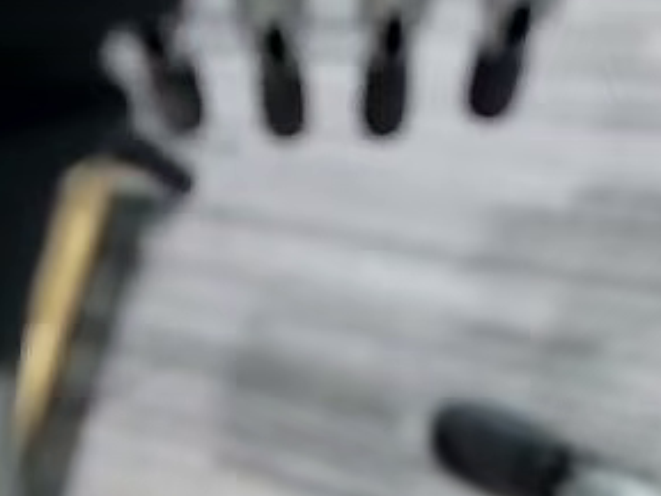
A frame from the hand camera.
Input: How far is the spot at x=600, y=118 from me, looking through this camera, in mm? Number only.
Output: 614
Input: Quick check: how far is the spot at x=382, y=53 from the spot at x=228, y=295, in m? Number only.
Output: 0.538
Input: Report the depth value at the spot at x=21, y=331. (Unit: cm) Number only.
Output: 11.0
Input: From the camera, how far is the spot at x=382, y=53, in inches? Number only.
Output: 6.3
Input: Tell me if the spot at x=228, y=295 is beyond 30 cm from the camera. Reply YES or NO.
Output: YES
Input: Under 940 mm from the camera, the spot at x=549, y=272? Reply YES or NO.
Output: YES
